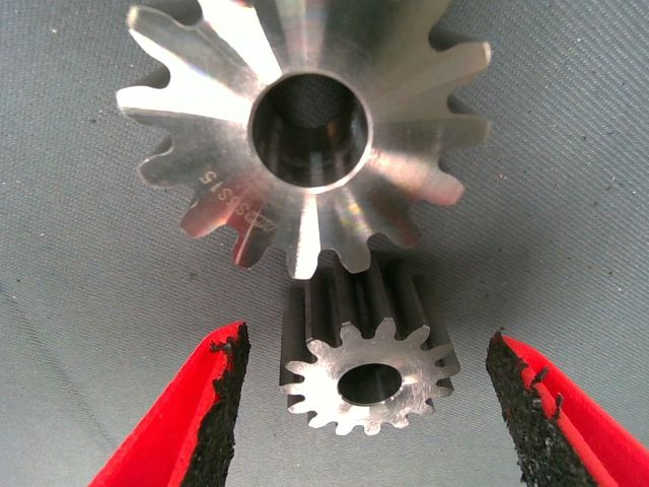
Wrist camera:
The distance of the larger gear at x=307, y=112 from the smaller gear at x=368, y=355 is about 0.05 m.
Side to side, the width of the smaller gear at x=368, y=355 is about 0.04 m.
